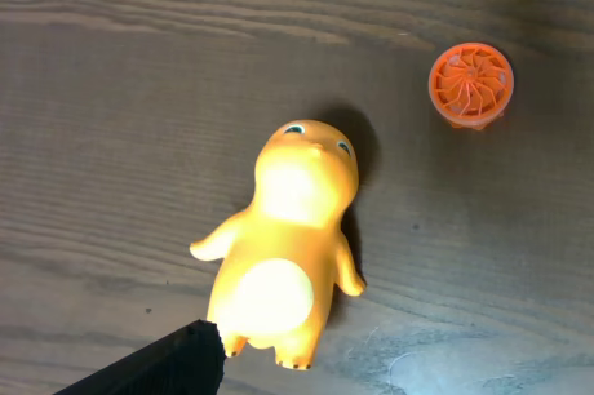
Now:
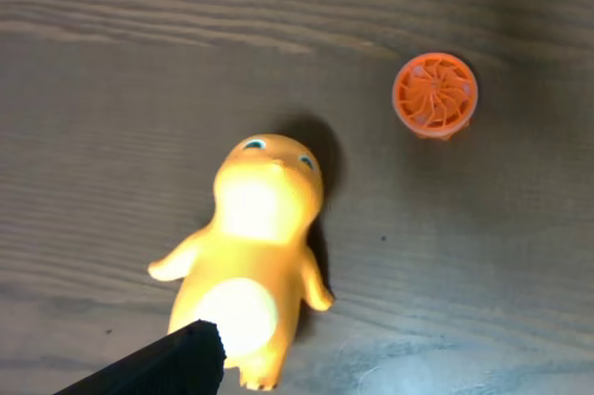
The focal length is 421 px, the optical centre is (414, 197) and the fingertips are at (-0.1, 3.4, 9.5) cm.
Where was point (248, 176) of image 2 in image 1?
[287, 160]
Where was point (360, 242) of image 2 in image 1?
[393, 229]
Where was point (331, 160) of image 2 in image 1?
[366, 148]
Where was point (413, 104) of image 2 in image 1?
[449, 92]
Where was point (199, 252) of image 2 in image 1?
[238, 233]
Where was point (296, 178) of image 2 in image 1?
[333, 163]
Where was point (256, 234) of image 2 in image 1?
[293, 217]
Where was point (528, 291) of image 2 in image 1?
[560, 282]
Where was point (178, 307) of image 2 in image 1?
[218, 287]
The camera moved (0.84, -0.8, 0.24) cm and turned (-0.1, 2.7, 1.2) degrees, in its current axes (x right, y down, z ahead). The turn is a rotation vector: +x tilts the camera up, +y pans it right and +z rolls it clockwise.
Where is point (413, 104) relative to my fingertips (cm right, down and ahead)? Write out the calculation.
In image 1: (449, 92)
Lens distortion: small
With the camera's turn undone = (449, 92) rotated by (0.1, -2.7, -1.2) degrees = (427, 91)
Shift in x = 427 - 413 = 14 px
Pixels from centre = 427 - 414 = 13 px
Depth = (focal length × move right - pixels from centre × move ahead) / shift = (421 × 0.84 - 13 × 0.24) / 14 = (353.64 - 3.12) / 14 = 350.52 / 14 = 25.0 cm
Right of the camera = (x - centre x) × depth / focal length = (413 - 414) × 25.0 / 421 = -0.1 cm
Down from the camera = (y - centre y) × depth / focal length = (104 - 197) × 25.0 / 421 = -5.5 cm
From the fingertips = (right, down, depth) - fingertips = (-0.1, -5.5, 25.0) - (-0.1, 3.4, 9.5) = (0.0, -8.9, 15.5) cm
Between the fingers? no
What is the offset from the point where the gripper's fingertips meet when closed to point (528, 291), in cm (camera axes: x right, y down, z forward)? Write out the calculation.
In image 1: (560, 282)
Lens distortion: small
With the camera's turn undone = (560, 282) rotated by (0.1, -2.7, -1.2) degrees = (540, 277)
Shift in y = 277 - 291 = -14 px
Pixels from centre = 277 - 197 = 80 px
Depth = (focal length × move down - pixels from centre × move ahead) / shift = (421 × (-0.8) - 80 × 0.24) / (-14) = (-336.8 - 19.2) / (-14) = -356 / (-14) = 25.4 cm
Right of the camera = (x - centre x) × depth / focal length = (528 - 414) × 25.4 / 421 = 6.9 cm
Down from the camera = (y - centre y) × depth / focal length = (291 - 197) × 25.4 / 421 = 5.7 cm
From the fingertips = (right, down, depth) - fingertips = (6.9, 5.7, 25.4) - (-0.1, 3.4, 9.5) = (7.0, 2.3, 15.9) cm
Between the fingers? no
